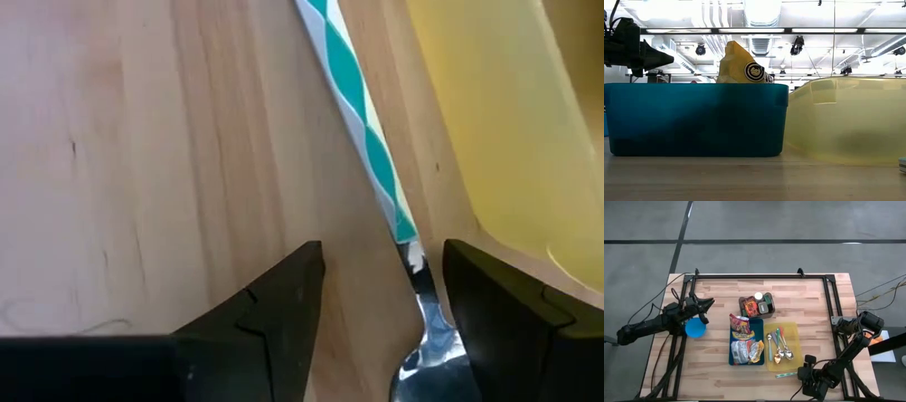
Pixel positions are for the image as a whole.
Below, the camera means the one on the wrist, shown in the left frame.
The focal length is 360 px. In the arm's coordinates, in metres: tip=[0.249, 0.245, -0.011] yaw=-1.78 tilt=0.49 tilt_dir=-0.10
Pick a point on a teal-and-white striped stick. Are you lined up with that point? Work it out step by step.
Teal-and-white striped stick: pixel (359, 123)
Where the gripper would land: (389, 262)
Offset right in the image ≈ -0.009 m
Offset up in the image ≈ 0.042 m
Image right, in the arm's axes = (cos(yaw), sin(yaw)) = (cos(-1.78), sin(-1.78)) = (-0.208, -0.978)
Image up, in the arm's axes = (-sin(yaw), cos(yaw)) = (0.978, -0.208)
Move = offset right × image right + offset up × image up = -0.009 × (-0.208, -0.978) + 0.042 × (0.978, -0.208) = (0.043, 0.000) m
Goal = tip + move = (0.249, 0.245) + (0.043, 0.000) = (0.292, 0.245) m
Length of the move = √(0.043² + 0.000²) = 0.043 m
Lined up (within 0.02 m)? 0.043 ≥ 0.02, so no
